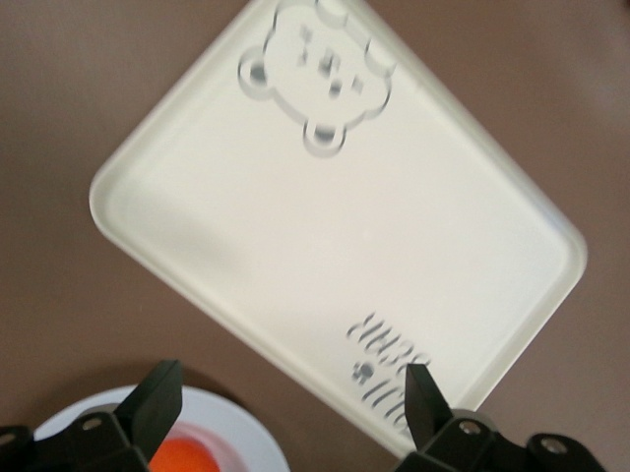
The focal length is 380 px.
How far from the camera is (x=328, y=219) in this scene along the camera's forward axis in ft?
1.047

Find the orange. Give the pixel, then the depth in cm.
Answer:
[182, 458], 30.3 cm

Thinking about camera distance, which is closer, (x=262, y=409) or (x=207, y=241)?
(x=207, y=241)

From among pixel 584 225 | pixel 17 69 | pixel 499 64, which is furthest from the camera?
pixel 584 225

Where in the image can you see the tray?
[335, 225]

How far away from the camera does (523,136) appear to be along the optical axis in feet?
1.145

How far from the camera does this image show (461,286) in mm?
348

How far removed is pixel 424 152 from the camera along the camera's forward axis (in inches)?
13.01

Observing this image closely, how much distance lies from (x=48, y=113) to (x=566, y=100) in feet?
1.439

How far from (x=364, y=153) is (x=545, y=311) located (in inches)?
9.26

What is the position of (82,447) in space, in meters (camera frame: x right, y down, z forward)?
(-0.058, 0.051, 0.094)

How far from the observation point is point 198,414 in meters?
0.297

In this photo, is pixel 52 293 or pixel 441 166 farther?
pixel 441 166

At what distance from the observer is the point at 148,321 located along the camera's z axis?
0.302m

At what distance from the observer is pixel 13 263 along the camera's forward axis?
281mm

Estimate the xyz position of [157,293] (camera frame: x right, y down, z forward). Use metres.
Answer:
(-0.128, 0.042, 0.301)

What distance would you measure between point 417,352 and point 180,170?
0.839 ft

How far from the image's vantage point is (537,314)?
0.366 meters

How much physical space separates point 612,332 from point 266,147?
389 millimetres
